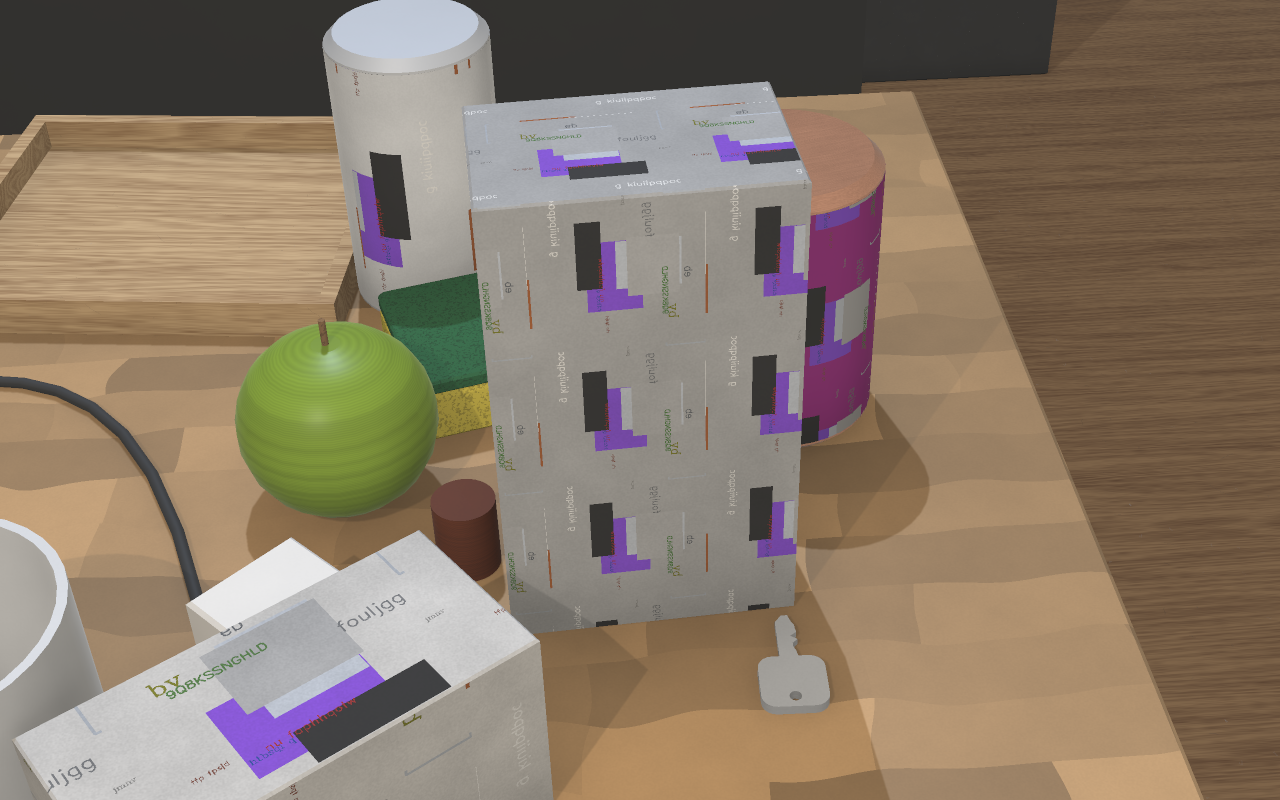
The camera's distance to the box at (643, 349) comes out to five hundred millimetres.
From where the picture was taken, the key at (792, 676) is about five hundred forty-two millimetres away.
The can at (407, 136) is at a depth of six hundred fifty-seven millimetres.
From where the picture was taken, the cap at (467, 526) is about five hundred seventy-one millimetres away.
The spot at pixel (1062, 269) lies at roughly two thousand four hundred forty-four millimetres from the camera.
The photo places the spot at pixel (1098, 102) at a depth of two thousand eight hundred fifty-five millimetres.
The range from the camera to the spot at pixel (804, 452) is six hundred thirty-nine millimetres.
